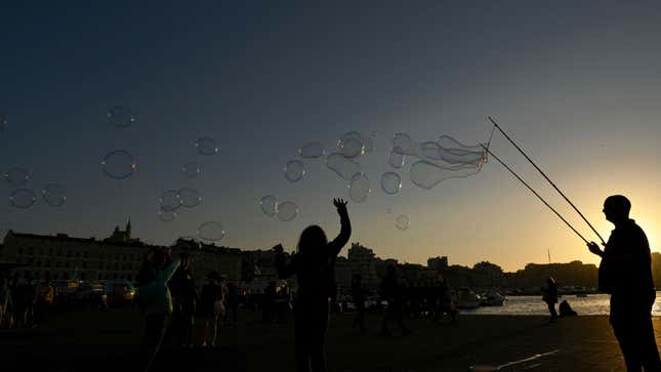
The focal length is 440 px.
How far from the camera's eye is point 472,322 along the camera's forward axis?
17984 millimetres

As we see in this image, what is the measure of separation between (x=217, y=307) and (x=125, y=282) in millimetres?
34144

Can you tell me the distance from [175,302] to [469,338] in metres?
7.46

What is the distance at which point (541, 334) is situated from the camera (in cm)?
1220

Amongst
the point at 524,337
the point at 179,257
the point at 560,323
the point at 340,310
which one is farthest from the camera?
the point at 340,310

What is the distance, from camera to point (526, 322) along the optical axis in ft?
55.3

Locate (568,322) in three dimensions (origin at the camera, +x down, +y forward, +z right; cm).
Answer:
(493, 1602, 860)

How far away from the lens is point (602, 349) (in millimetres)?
8688

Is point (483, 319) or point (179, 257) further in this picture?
point (483, 319)

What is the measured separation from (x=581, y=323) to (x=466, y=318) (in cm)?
653

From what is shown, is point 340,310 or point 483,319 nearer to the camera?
point 483,319

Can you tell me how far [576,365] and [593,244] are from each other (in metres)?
2.92

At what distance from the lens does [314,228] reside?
4656 millimetres

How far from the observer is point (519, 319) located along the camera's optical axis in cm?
1858

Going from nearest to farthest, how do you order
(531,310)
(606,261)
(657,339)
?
(606,261), (657,339), (531,310)

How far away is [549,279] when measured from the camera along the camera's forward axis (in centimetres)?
1869

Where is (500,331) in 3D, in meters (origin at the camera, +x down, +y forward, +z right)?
(4.40, 13.38, 5.14)

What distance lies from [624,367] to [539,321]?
11.5m

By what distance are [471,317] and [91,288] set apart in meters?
35.0

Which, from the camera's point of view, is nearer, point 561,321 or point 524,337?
point 524,337

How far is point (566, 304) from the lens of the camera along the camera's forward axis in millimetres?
19844

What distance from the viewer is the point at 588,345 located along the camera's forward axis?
942cm

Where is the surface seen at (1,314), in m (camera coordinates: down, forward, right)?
(4.17, 14.42, -10.71)
